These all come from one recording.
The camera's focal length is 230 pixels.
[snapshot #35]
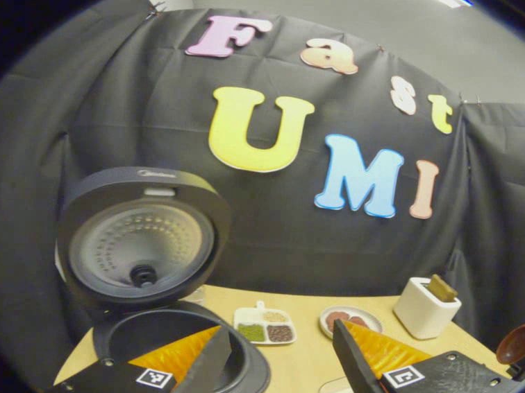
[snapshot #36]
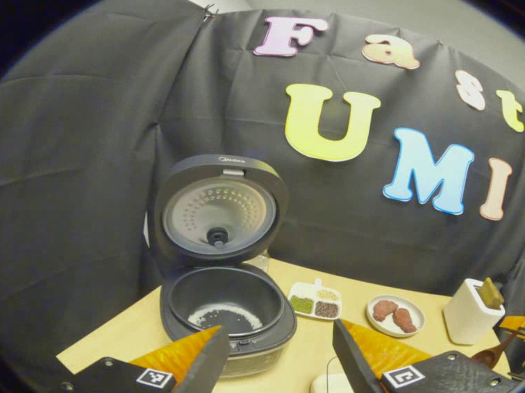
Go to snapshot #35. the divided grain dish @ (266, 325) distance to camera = 0.526 m
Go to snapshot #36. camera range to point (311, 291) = 0.639 m
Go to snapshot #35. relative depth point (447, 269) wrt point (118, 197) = 0.644 m
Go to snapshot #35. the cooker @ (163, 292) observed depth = 0.314 m
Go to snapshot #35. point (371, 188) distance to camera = 0.794 m
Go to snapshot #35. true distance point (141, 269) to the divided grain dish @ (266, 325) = 0.428 m
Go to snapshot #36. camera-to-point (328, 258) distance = 0.835 m
